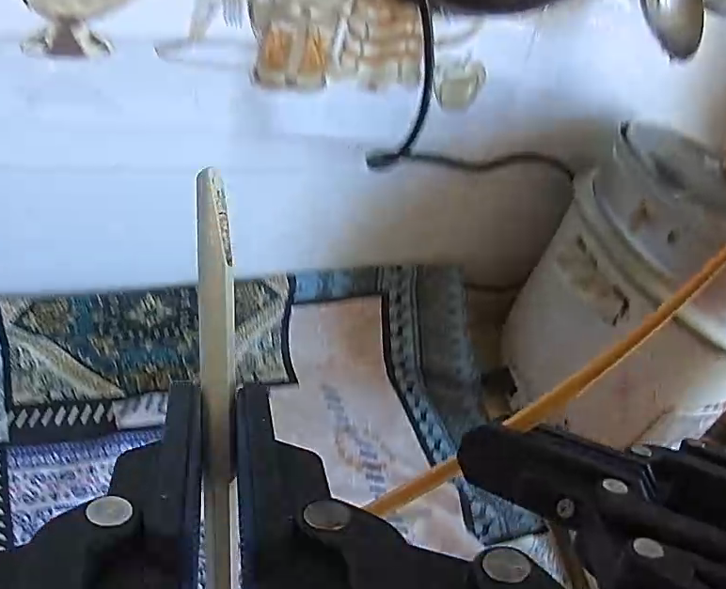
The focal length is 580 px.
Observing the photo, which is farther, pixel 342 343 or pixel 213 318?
pixel 342 343

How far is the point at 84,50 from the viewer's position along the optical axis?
0.933 feet

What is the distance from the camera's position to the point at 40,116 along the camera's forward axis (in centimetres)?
29.9

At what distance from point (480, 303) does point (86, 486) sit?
40.4 centimetres

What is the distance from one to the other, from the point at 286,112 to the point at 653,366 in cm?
34.1

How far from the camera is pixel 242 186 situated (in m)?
0.403

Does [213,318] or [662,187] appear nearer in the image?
[213,318]

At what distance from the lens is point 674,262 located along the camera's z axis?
1.278 feet

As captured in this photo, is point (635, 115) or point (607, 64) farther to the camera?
point (635, 115)

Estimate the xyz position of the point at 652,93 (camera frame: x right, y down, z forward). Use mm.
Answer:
(314, -196, 525)

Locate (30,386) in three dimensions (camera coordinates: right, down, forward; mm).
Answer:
(-253, 76, 391)

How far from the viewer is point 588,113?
0.504m

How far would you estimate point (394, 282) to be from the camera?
0.537 meters

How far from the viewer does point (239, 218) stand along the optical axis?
422mm

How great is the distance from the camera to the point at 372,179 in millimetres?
452

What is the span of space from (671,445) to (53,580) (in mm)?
523

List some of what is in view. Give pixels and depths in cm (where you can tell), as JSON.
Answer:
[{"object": "flat pale utensil handle", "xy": [213, 271], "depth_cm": 12.6}, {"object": "thin yellow stick", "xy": [597, 365]}]

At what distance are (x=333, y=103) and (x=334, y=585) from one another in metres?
0.359
